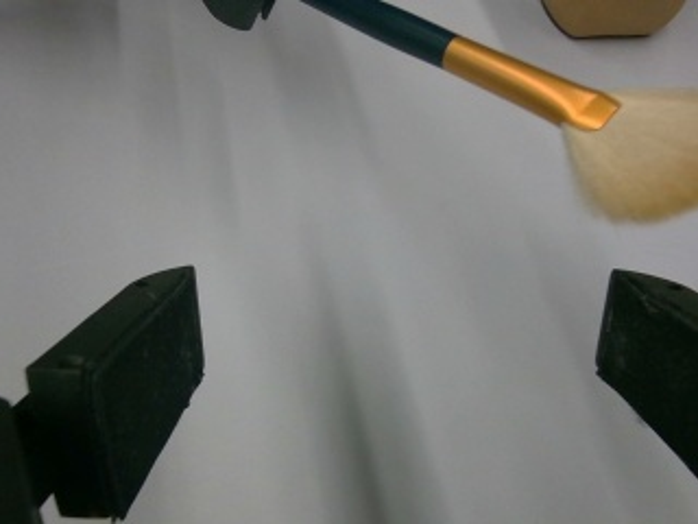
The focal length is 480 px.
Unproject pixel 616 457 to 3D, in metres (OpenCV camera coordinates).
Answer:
(0.087, 0.063, 0.151)

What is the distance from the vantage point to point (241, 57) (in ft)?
0.75

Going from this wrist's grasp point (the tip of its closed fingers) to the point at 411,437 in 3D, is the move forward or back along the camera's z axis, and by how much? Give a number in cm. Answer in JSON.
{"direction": "forward", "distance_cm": 4.3}

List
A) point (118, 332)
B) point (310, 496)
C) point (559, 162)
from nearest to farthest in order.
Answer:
point (118, 332), point (310, 496), point (559, 162)

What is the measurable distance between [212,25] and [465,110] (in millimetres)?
134

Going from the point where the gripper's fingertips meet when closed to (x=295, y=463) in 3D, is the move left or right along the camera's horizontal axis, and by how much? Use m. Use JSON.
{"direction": "left", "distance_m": 0.028}

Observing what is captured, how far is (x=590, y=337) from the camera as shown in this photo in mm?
169

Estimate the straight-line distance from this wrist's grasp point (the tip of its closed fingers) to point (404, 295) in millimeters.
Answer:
65

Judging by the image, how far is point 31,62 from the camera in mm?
228

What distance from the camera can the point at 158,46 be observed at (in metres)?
0.23

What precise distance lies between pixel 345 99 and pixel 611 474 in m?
0.18

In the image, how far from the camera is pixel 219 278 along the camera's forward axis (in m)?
0.18

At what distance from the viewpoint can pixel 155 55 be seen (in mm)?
229

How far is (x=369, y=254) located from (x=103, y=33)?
0.586 ft

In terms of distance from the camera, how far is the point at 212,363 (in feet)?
0.54

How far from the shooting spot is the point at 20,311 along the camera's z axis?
174 mm

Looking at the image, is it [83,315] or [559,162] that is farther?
[559,162]

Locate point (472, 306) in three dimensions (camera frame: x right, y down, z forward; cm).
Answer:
(4.5, 1.6, 17.4)

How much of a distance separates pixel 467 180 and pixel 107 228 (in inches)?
5.78

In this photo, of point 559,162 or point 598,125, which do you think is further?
point 559,162

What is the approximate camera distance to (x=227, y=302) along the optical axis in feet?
0.57

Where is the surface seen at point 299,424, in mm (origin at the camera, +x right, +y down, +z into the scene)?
(-16, 54, 157)

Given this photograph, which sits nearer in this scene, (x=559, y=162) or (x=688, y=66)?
(x=559, y=162)

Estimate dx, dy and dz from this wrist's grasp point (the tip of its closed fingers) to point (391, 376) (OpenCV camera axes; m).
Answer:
(0.004, 0.033, 0.051)

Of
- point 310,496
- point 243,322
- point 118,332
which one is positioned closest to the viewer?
point 118,332

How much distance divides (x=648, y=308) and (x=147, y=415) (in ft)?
0.28
